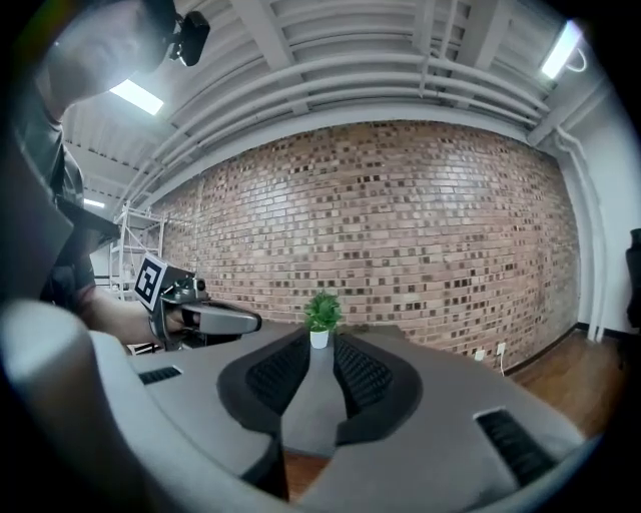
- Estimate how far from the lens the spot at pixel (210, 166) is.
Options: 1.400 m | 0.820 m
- 1.400 m
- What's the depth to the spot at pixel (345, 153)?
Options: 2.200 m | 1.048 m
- 1.048 m
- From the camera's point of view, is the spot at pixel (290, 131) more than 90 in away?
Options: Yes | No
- No
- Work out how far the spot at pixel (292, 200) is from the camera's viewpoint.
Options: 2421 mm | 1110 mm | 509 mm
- 1110 mm
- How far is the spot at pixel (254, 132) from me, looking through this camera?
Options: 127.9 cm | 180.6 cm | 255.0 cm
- 127.9 cm
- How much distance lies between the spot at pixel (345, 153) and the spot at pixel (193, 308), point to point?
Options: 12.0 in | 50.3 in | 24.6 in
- 50.3 in
